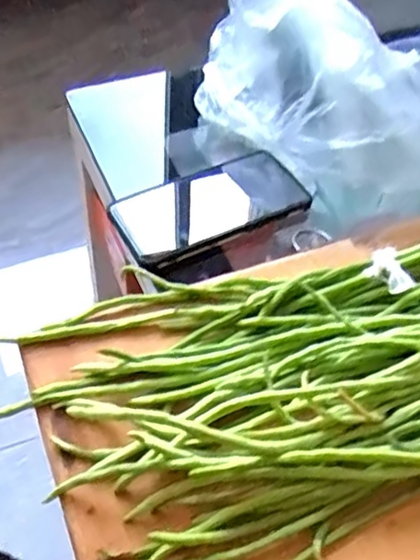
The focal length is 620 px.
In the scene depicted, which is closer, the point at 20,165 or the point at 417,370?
the point at 417,370

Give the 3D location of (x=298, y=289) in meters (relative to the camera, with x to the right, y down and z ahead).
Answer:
(0.064, 0.007, 0.447)

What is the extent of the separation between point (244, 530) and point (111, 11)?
3.991ft

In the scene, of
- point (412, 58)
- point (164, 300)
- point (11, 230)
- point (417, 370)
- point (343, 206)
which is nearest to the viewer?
point (417, 370)

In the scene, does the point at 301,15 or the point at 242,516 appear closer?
the point at 242,516

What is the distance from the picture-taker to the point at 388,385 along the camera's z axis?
0.394 m

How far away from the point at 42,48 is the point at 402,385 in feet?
3.905

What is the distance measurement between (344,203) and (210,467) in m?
0.539

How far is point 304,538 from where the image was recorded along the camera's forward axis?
0.357m

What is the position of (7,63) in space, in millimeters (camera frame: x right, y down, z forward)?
(-426, -457, 1301)

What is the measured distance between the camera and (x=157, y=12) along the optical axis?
54.08 inches

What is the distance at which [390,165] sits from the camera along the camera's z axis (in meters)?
0.538

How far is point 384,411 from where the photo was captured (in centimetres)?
39.0

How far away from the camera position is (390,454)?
36.5cm

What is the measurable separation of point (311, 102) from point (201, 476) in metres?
0.343

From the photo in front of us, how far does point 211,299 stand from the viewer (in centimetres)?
45.2

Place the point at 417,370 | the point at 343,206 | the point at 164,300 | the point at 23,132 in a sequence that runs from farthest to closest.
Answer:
the point at 23,132 > the point at 343,206 > the point at 164,300 > the point at 417,370

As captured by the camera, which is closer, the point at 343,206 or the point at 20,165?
the point at 343,206

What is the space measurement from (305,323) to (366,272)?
0.202 feet

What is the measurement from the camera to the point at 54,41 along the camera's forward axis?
4.336ft

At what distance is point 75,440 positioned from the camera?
15.37 inches

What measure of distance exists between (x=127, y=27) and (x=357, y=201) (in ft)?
2.598

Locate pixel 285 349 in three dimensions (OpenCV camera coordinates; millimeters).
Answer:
(52, 48, 424)
